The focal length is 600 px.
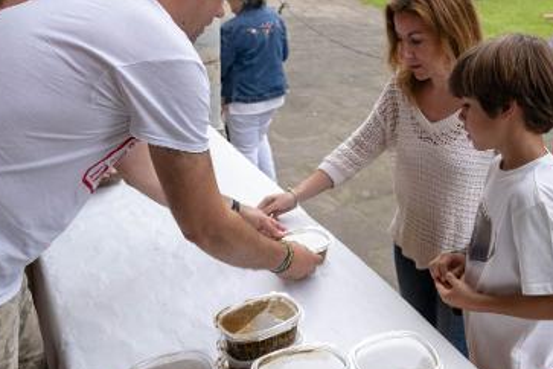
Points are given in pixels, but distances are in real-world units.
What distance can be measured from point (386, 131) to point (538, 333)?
3.15 ft

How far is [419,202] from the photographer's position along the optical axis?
88.9 inches

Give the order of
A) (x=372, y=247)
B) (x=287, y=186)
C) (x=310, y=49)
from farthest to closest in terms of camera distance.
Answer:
(x=310, y=49)
(x=287, y=186)
(x=372, y=247)

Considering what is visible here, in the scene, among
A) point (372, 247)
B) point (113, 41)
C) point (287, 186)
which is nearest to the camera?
point (113, 41)

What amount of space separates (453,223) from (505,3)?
1388cm

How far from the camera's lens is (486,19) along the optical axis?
40.8 feet

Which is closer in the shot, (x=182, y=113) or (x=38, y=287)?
(x=182, y=113)

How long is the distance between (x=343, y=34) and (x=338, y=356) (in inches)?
393

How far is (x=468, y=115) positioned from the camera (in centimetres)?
164

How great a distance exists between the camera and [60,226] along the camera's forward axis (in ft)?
4.84

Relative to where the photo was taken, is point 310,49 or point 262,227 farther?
point 310,49

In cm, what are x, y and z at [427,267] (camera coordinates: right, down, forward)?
(58, 32, 232)

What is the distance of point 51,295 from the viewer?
1.97 m

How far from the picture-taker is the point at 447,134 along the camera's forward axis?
2105 mm

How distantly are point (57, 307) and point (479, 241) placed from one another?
132 centimetres

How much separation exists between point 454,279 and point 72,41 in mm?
1188

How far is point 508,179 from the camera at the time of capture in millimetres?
1606

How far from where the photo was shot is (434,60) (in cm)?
204

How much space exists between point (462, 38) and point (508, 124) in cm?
56

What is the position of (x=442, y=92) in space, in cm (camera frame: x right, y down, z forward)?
(60, -33, 212)

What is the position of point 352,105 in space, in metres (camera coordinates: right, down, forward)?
(0.91, -0.94, 7.08)

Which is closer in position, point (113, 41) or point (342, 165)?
point (113, 41)

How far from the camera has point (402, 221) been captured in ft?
7.73
